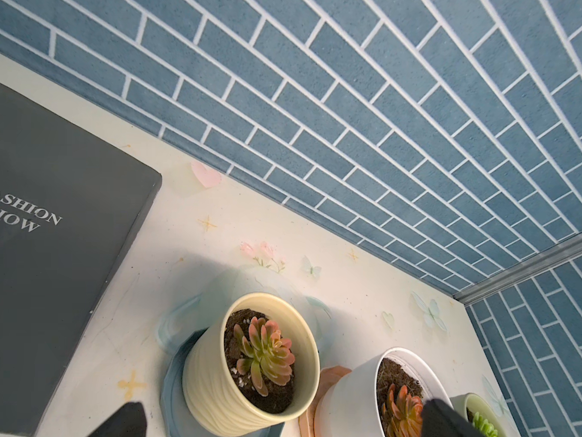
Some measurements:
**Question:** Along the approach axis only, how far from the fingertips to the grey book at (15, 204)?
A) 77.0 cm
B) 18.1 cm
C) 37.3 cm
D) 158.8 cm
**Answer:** B

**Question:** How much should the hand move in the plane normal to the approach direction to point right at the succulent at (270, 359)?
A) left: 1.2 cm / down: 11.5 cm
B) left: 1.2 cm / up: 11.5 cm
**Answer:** A

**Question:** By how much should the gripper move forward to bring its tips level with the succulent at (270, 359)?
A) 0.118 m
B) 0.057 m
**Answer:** A

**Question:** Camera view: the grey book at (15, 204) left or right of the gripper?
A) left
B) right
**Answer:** A

